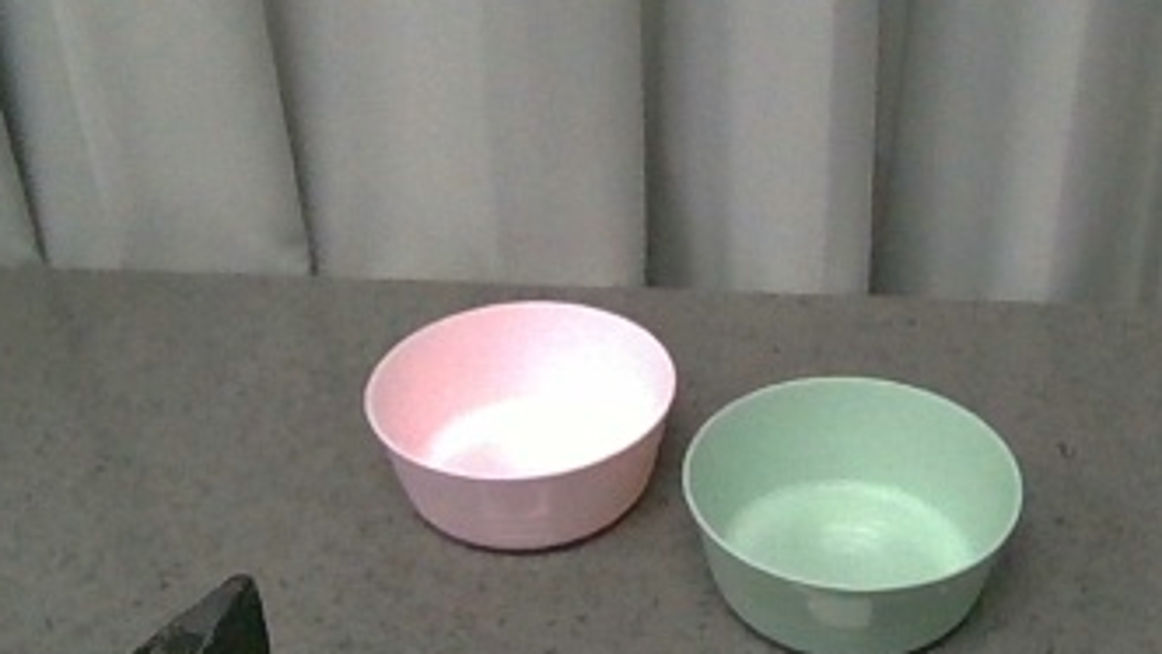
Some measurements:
[request] What's the pink bowl at pixel (512, 410)'s width (cm)? No need to be exact. Tell me briefly.
[reply] Around 11 cm, I'd say.
